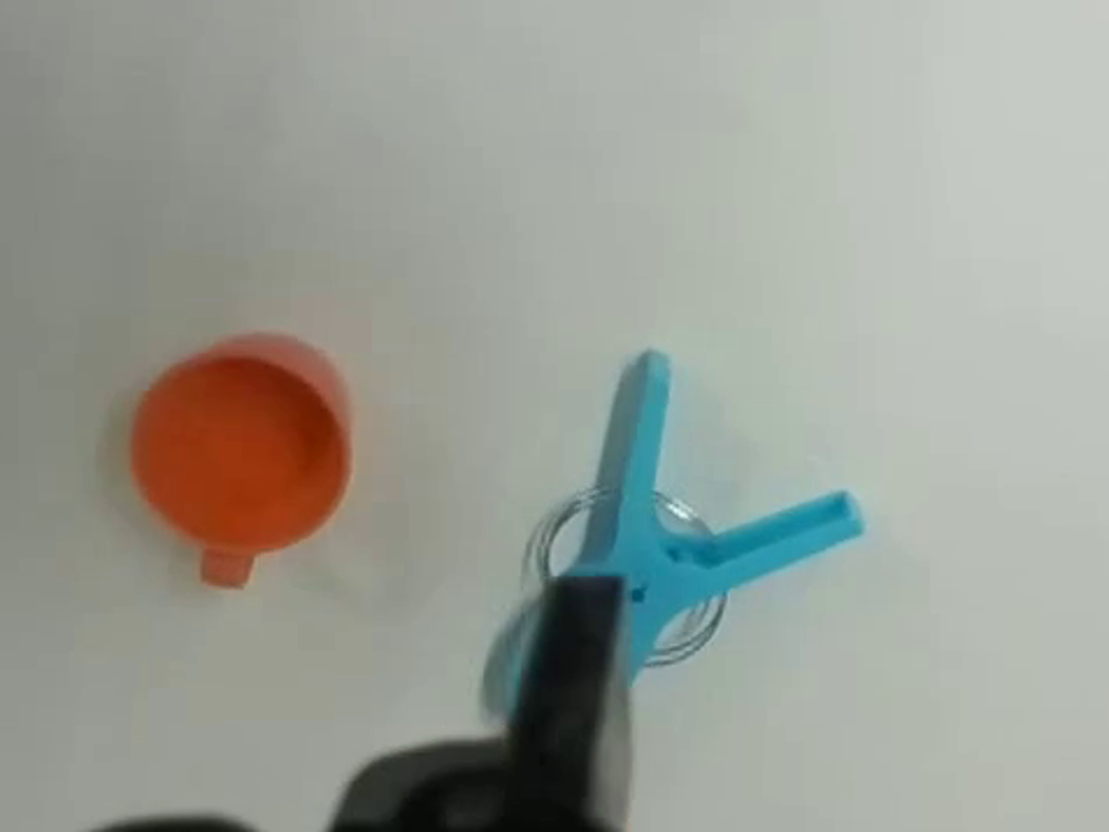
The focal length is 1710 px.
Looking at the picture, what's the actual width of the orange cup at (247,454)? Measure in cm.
roughly 6.1 centimetres
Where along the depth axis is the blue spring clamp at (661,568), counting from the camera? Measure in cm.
roughly 49.7 centimetres
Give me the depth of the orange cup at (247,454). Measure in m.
roughly 0.460 metres
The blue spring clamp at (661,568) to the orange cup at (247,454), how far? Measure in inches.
roughly 4.7 inches
